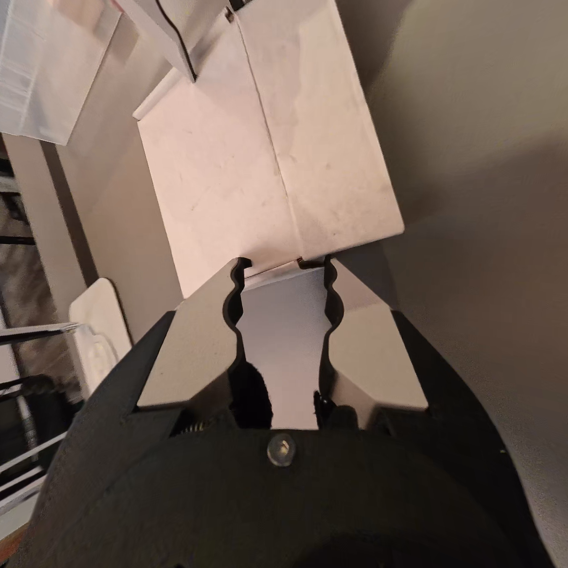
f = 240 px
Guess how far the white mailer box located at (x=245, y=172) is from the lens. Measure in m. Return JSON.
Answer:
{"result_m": 0.14}
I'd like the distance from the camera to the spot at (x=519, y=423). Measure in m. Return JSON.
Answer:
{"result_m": 0.13}
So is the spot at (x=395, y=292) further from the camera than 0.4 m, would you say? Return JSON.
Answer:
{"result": false}
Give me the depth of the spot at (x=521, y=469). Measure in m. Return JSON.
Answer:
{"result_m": 0.13}
